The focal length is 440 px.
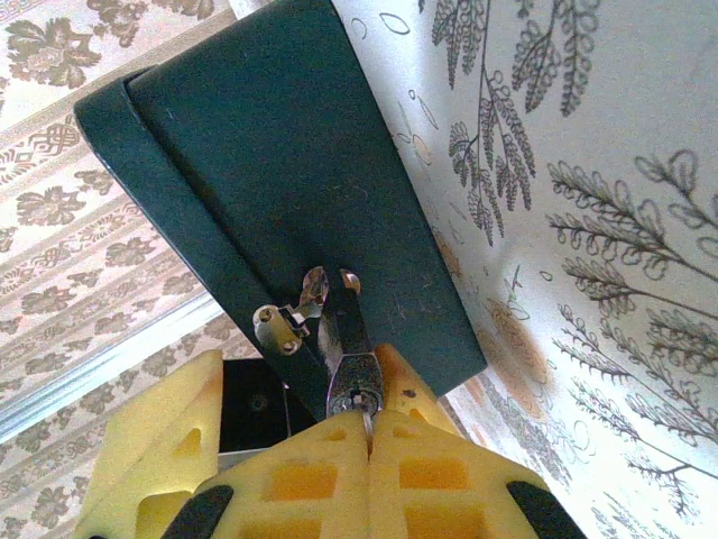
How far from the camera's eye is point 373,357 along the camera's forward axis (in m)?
0.105

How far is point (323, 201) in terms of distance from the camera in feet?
0.448

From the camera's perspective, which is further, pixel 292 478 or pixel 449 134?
pixel 449 134

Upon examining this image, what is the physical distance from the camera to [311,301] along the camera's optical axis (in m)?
0.137

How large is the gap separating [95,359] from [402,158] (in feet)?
2.864

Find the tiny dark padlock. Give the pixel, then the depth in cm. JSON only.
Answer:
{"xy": [350, 376], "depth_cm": 10.1}

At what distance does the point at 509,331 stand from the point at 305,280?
0.217 ft

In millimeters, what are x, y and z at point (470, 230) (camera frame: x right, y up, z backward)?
(29, 10, -116)

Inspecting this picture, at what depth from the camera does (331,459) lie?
71mm

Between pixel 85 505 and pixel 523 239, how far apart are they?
3.85 inches

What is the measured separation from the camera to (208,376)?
0.295 feet

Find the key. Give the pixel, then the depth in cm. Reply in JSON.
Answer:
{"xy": [366, 422], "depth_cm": 8.4}

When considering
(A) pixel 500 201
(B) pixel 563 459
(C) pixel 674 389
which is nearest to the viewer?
(C) pixel 674 389

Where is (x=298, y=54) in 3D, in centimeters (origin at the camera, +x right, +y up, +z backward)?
(-1.7, 5.7, -11.6)

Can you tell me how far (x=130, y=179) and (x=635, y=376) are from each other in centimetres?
12.4

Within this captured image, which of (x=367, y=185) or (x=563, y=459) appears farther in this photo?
(x=563, y=459)

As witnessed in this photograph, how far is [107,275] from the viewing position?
657mm

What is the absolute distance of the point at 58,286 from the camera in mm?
624

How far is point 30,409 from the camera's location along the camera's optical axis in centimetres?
80.8

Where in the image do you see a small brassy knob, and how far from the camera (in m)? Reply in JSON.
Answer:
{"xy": [269, 327], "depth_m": 0.134}
